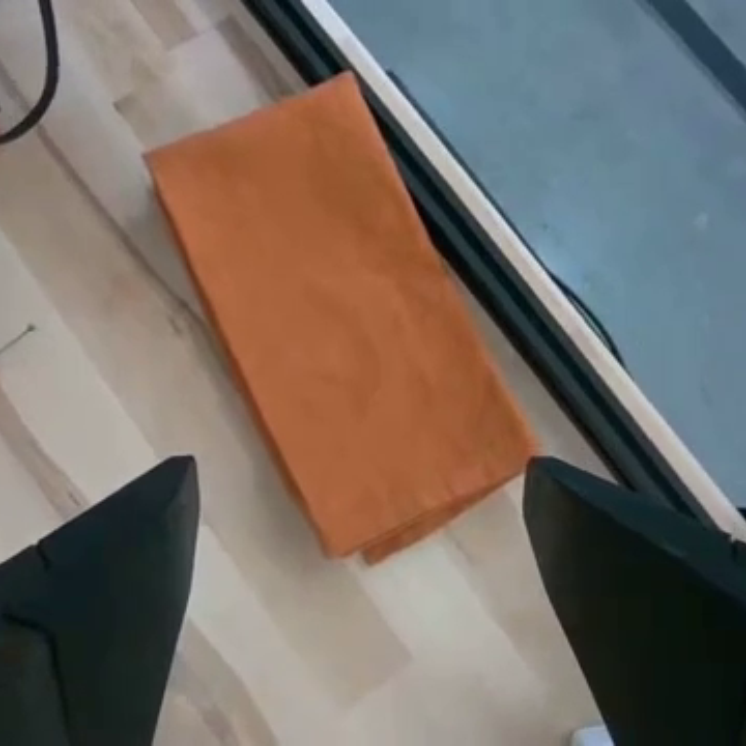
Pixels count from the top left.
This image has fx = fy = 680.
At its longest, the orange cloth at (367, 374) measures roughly 23.1 cm.
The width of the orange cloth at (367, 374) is 12.3 cm.
